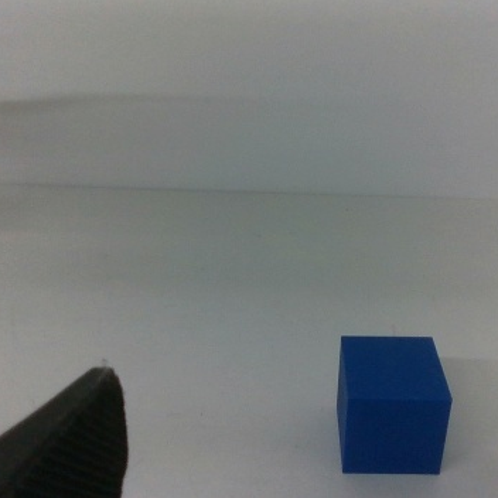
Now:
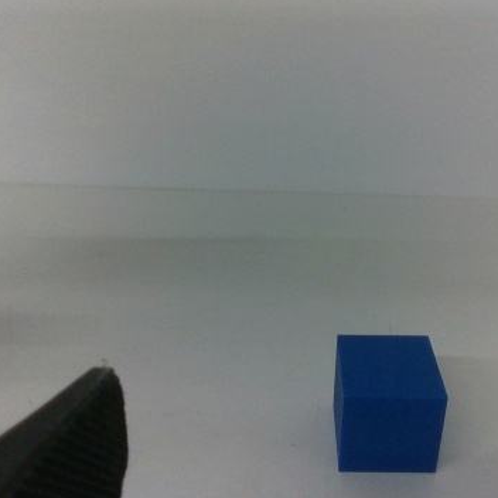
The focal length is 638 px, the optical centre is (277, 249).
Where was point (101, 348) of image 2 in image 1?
[102, 349]
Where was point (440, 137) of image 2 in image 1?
[442, 137]
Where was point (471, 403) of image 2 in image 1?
[475, 405]
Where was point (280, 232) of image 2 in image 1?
[282, 232]
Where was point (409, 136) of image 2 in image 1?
[411, 136]
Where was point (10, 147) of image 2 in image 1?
[11, 147]
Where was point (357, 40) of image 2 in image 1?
[359, 40]
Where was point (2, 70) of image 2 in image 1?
[2, 69]
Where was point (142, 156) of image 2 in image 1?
[143, 156]
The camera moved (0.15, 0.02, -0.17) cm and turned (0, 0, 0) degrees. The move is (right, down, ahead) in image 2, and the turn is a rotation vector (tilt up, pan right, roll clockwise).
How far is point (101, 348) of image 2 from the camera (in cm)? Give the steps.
Same point in image 1: (102, 349)
Lens distortion: small
Corrected for the turn = (102, 349) rotated by (0, 0, 0) degrees = (102, 349)
Shift in x = 102 − 101 = 1 px, too small to triangulate
Depth ≈ 41.6 cm
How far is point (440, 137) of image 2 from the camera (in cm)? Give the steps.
Same point in image 1: (442, 137)
Lens distortion: small
Corrected for the turn = (442, 137) rotated by (0, 0, 0) degrees = (442, 137)
Shift in x = 442 − 440 = 2 px, too small to triangulate
Depth ≈ 61.3 cm
